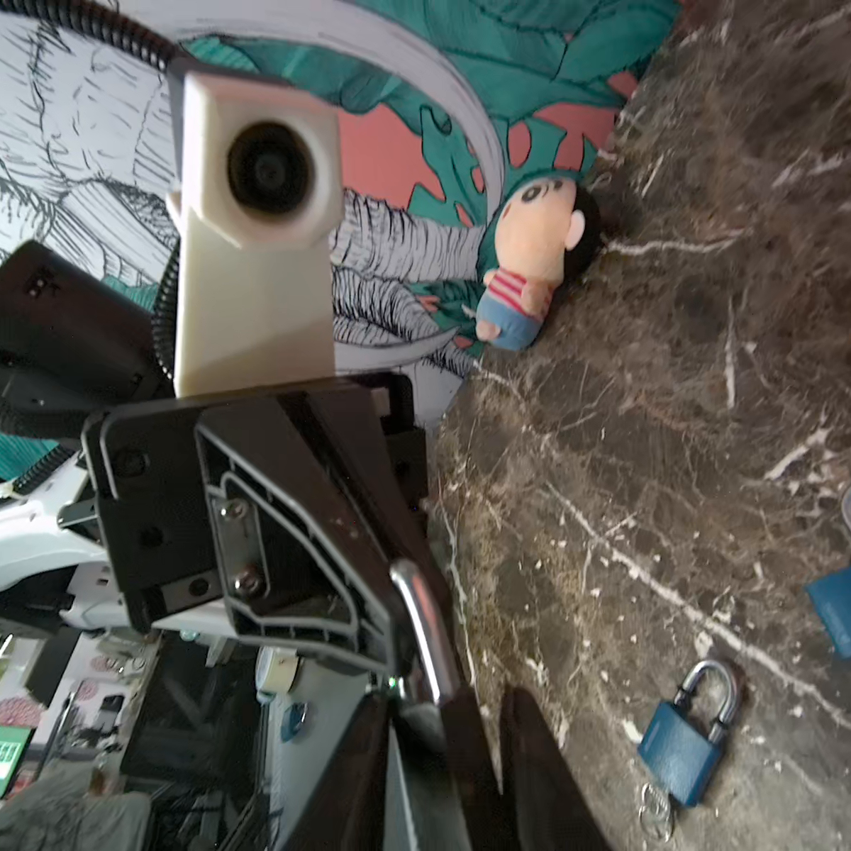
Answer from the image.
Need the left-right offset of the shut blue padlock near [686, 743] wrt the fingertips.
[A] 5.4 inches right [B] 5.4 inches left
=> [A]
From the tips of the fingers, how far forward along the approach axis is the shut blue padlock near [686, 743]?
[A] 1.1 inches [B] 0.5 inches [C] 2.1 inches [D] 4.0 inches
=> [D]
In the end effector frame, what up/down move lines me up with the shut blue padlock near [686, 743]?
[A] 6.7 inches up [B] 6.7 inches down
=> [B]
